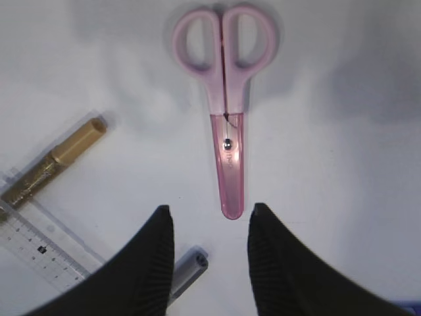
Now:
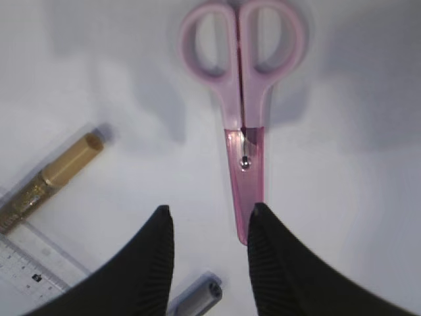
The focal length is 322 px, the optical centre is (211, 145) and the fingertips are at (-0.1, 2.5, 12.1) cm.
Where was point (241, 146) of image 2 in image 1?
[225, 129]
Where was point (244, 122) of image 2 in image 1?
[226, 108]
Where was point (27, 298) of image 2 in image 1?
[32, 270]
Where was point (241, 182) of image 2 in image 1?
[225, 162]
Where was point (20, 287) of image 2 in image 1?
[26, 259]
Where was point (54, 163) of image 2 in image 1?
[63, 143]
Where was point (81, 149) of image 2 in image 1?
[88, 131]
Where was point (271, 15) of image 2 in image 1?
[248, 19]
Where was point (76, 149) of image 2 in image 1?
[83, 130]
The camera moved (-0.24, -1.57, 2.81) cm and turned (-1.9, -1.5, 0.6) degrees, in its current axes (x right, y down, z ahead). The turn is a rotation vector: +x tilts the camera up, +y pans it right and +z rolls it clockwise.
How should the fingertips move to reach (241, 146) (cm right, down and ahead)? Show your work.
Match in image 1: (225, 129)
Lens distortion: small
Without the rotation = (225, 129) rotated by (1.9, 1.5, -0.6) degrees = (233, 118)
Shift in y = 118 − 146 = -28 px
Pixels from centre = 118 − 145 = -27 px
Depth = (focal length × move down − pixels from centre × move ahead) ÷ shift = (322 × (-1.57) − (-27) × 2.81) ÷ (-28) = (-505.54 − (-75.87)) ÷ (-28) = -429.67 ÷ (-28) = 15.3 cm
Right of the camera = (x − centre x) × depth ÷ focal length = (241 − 211) × 15.3 ÷ 322 = 1.4 cm
Down from the camera = (y − centre y) × depth ÷ focal length = (146 − 145) × 15.3 ÷ 322 = 0.0 cm
Offset = (right, down, depth) − fingertips = (1.4, 0.0, 15.3) − (-0.1, 2.5, 12.1) = (1.5, -2.5, 3.2) cm
Between the fingers? no
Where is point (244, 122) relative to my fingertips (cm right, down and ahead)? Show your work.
Match in image 1: (226, 108)
Lens distortion: small
Without the rotation = (226, 108) rotated by (1.9, 1.5, -0.6) degrees = (234, 97)
Shift in y = 97 − 122 = -25 px
Pixels from centre = 97 − 145 = -48 px
Depth = (focal length × move down − pixels from centre × move ahead) ÷ shift = (322 × (-1.57) − (-48) × 2.81) ÷ (-25) = (-505.54 − (-134.88)) ÷ (-25) = -370.66 ÷ (-25) = 14.8 cm
Right of the camera = (x − centre x) × depth ÷ focal length = (244 − 211) × 14.8 ÷ 322 = 1.5 cm
Down from the camera = (y − centre y) × depth ÷ focal length = (122 − 145) × 14.8 ÷ 322 = -1.1 cm
Offset = (right, down, depth) − fingertips = (1.5, -1.1, 14.8) − (-0.1, 2.5, 12.1) = (1.6, -3.6, 2.7) cm
Between the fingers? no
